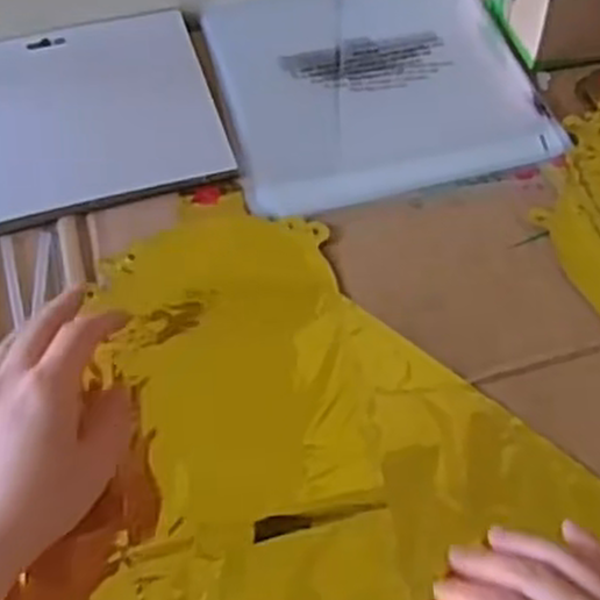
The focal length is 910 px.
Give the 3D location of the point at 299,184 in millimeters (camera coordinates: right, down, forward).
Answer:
(0, -74, 576)

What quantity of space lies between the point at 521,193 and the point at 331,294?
14.6cm

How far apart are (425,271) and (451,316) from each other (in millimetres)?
34

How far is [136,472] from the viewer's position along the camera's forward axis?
47.7cm

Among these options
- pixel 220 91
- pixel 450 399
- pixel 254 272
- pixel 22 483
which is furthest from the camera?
pixel 220 91

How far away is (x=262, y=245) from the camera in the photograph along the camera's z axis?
552mm

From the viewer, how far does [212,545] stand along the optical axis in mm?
455

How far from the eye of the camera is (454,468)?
47.1 centimetres

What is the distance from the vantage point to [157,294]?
53.3 cm

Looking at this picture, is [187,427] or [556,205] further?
[556,205]

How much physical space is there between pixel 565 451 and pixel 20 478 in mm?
274

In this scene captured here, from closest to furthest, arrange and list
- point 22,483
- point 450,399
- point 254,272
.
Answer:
point 22,483 → point 450,399 → point 254,272

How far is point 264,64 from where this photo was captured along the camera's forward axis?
645 millimetres

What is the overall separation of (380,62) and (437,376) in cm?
25.5

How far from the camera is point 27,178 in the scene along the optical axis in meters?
0.580

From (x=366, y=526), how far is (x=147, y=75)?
0.349 meters

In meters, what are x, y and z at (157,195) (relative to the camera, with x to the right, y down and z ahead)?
(-0.089, -0.066, 0.573)

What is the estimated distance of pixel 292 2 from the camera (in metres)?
0.697

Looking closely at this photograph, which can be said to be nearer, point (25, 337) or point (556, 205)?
point (25, 337)

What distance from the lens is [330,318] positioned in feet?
1.723

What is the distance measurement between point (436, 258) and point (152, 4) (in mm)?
309

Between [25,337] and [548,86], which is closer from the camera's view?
[25,337]

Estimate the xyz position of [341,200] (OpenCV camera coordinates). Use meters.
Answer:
(0.026, -0.063, 0.571)
